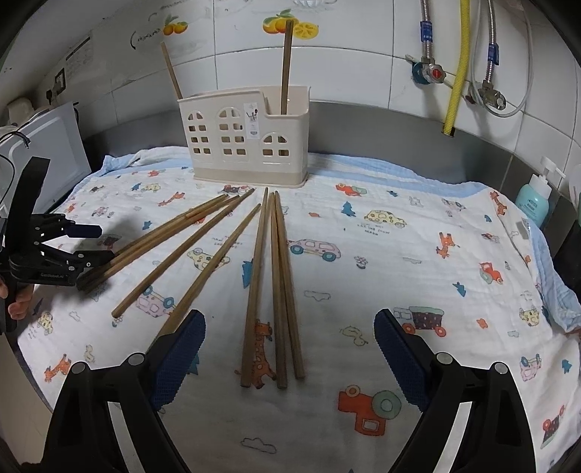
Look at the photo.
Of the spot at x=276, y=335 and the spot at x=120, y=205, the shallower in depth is the spot at x=276, y=335.
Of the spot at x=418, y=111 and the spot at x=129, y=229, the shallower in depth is the spot at x=129, y=229.
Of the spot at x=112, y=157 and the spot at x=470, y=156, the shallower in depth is the spot at x=470, y=156.
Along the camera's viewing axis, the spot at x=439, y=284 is 7.5 in out.
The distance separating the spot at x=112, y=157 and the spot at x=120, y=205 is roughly 12.1 in.
